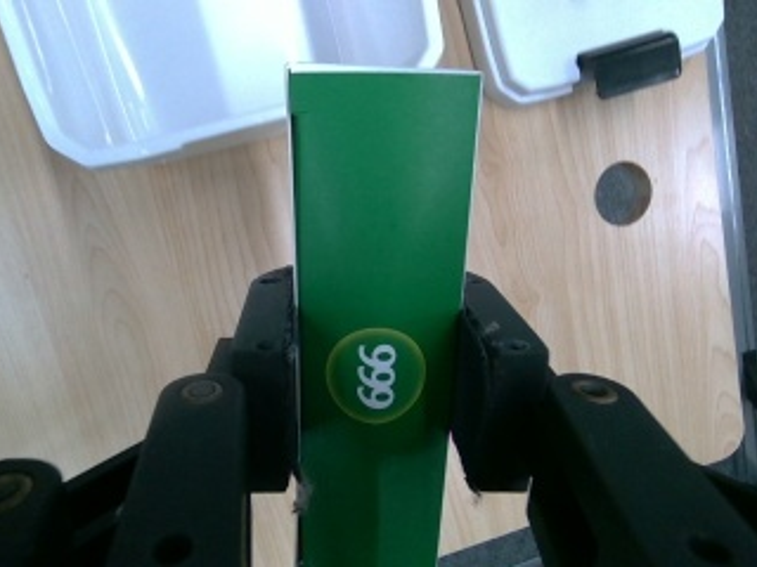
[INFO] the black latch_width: 34 mm
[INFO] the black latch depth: 342 mm
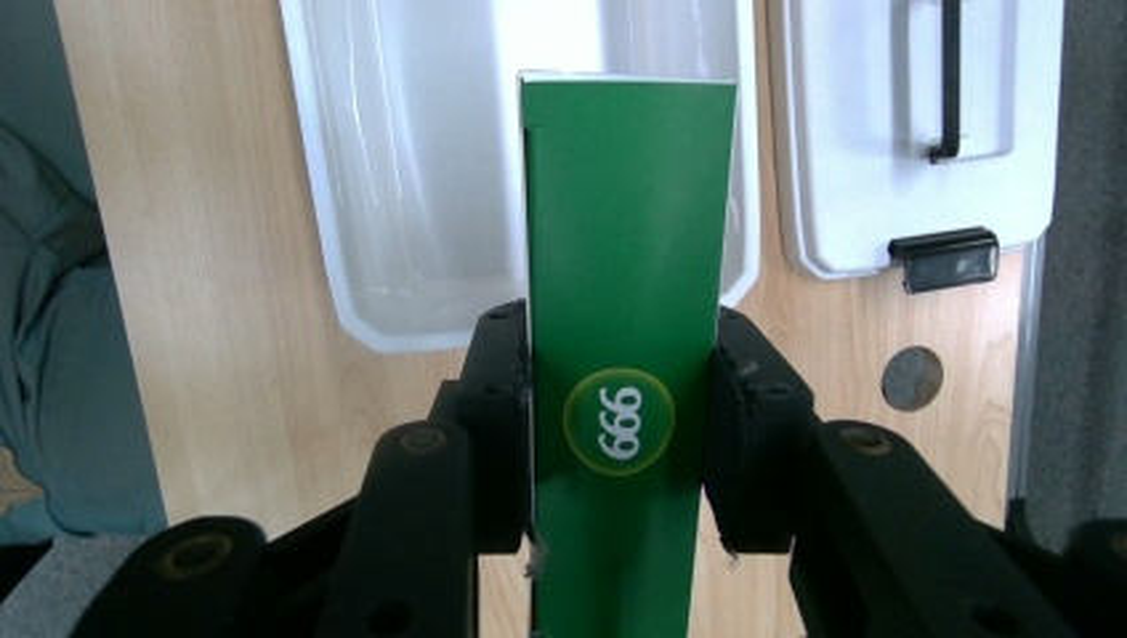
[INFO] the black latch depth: 361 mm
